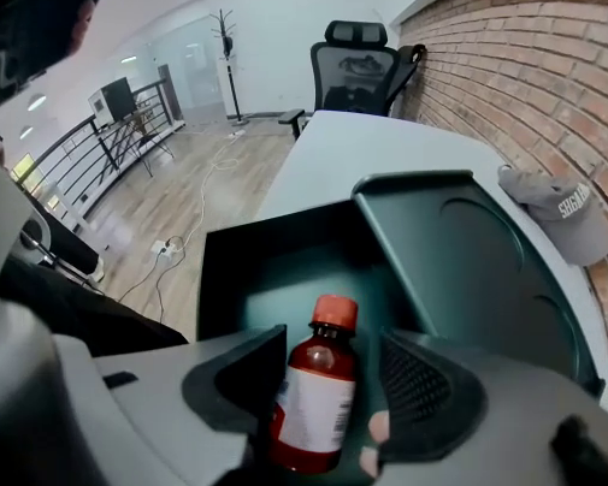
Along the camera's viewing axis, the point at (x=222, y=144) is 7.1 feet out.
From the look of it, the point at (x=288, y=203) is 0.8 feet from the camera.
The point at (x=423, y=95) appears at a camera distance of 3.0 feet.
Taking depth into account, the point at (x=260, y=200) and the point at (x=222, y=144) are 4.6 feet apart.
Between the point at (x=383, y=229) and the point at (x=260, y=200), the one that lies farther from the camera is the point at (x=260, y=200).
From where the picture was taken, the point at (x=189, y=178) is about 5.7 feet away.
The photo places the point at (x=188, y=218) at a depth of 4.6 feet.
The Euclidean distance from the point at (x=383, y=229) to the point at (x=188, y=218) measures 5.4 feet.
